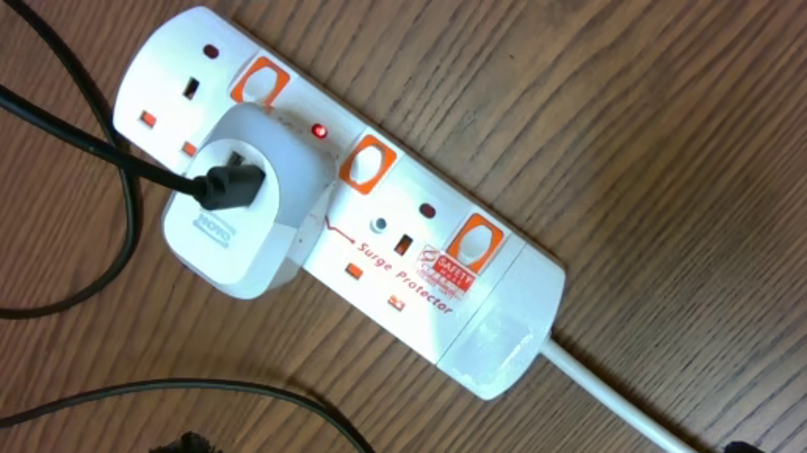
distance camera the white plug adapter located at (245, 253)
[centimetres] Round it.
Around 18 cm.
